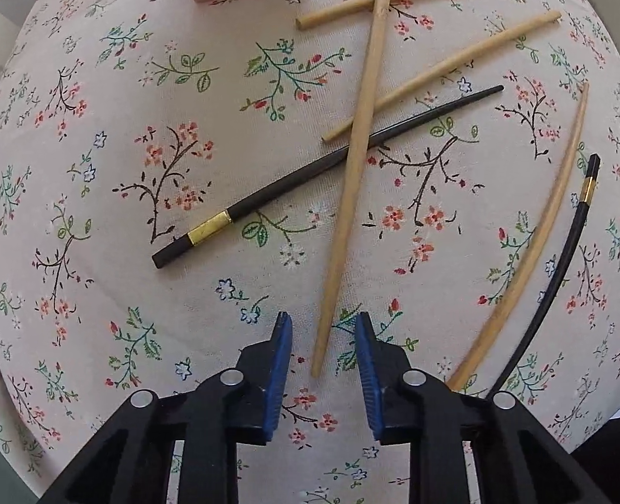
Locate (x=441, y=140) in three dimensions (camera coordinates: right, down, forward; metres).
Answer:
(0.061, -0.053, 0.125)

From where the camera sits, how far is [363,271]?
127 mm

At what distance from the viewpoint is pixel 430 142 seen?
4.90 inches

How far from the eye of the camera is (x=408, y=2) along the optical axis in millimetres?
120

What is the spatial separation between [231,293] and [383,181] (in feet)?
0.269

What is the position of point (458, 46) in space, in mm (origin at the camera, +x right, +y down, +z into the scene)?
(81, -114, 122)

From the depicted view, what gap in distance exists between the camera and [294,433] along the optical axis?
0.130 m

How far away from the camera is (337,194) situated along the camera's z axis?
125mm

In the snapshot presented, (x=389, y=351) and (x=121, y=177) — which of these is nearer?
(x=389, y=351)

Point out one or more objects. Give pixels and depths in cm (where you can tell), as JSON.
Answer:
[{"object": "long wooden chopstick", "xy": [355, 165], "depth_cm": 11.6}, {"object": "floral tablecloth", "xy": [83, 233], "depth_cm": 12.3}, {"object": "gold band", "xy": [210, 228]}, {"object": "curved-looking wooden chopstick", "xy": [543, 233], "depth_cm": 12.3}]

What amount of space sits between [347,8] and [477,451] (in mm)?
194

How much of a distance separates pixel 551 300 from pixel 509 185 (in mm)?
72

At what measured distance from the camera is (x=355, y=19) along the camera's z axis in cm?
12.1

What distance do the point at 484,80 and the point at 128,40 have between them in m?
0.207

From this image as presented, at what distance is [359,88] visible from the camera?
0.123 meters

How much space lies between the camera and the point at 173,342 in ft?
0.416

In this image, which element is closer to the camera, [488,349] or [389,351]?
[389,351]
